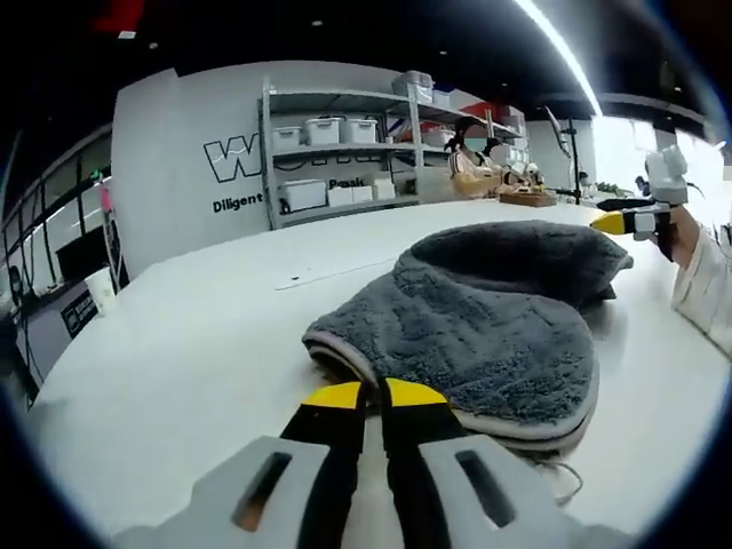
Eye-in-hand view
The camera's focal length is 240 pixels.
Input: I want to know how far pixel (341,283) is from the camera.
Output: about 0.3 m
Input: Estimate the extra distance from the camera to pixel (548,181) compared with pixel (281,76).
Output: about 2.4 m
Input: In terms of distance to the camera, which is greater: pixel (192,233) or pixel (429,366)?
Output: pixel (192,233)
